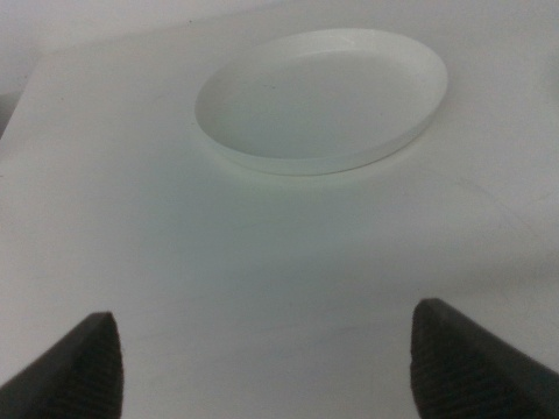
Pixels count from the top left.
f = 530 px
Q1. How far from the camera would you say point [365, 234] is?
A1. 30.5 centimeters

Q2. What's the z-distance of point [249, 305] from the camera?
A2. 27.7 centimeters

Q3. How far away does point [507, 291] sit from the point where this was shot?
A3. 26.2 centimeters

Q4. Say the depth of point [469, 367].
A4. 9.2 centimeters

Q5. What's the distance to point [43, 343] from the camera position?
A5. 27.7 centimeters

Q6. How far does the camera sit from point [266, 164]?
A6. 34.2 centimeters

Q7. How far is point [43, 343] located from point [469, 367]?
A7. 24.8 centimeters

